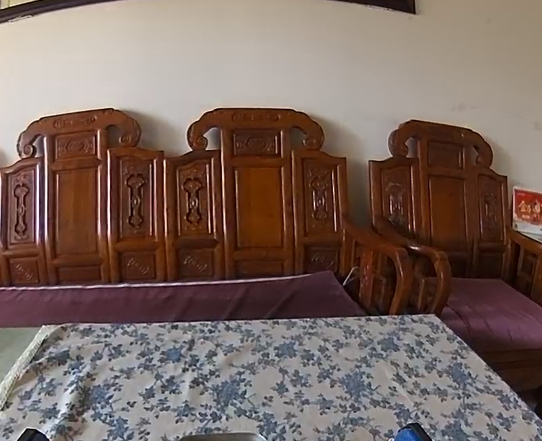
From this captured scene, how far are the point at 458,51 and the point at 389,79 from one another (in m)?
0.410

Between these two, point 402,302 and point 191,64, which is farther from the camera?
point 191,64

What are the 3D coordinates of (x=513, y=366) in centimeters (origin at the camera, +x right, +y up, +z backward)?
(78.9, -41.3, -112.3)

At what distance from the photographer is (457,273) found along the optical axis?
169.0 cm

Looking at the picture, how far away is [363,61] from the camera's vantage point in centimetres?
166.1

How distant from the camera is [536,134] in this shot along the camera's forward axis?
1793 millimetres

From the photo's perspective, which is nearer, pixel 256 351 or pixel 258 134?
pixel 256 351

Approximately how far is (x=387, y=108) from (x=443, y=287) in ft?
2.920

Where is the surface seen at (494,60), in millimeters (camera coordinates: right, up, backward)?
(1069, 815, -1719)

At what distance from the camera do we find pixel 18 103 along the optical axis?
1.497m

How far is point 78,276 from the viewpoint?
1508 millimetres

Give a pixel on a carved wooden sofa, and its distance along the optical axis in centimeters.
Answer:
[114,230], 153.6 centimeters

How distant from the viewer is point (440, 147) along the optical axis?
170.6cm

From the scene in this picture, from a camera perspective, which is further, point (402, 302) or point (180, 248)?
point (180, 248)

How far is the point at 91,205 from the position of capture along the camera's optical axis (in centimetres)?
153.2

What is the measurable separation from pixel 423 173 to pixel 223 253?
0.892m

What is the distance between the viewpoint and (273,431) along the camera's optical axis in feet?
1.893

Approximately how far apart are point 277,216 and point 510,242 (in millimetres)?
1068

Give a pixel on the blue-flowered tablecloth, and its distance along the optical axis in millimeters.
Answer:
(223,381), 709 millimeters
